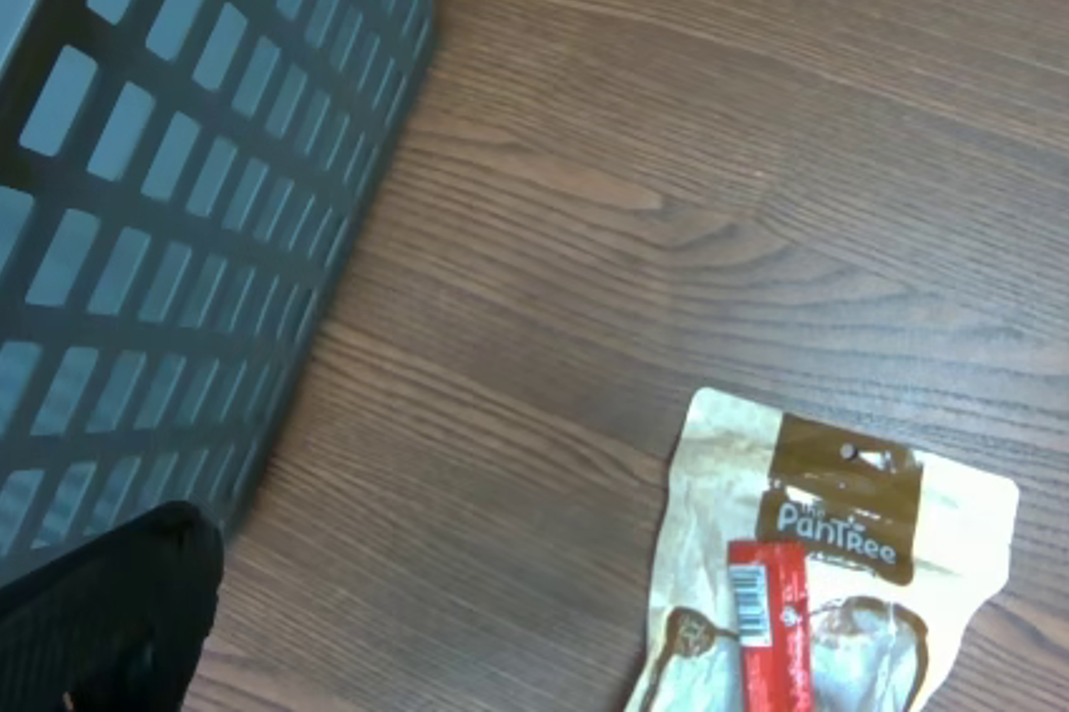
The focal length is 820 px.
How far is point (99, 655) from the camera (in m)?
0.07
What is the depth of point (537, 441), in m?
0.40
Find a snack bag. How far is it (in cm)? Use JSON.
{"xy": [831, 544], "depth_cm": 35.7}
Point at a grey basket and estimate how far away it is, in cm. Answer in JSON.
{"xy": [94, 235], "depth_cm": 21.6}
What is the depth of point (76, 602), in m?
0.07
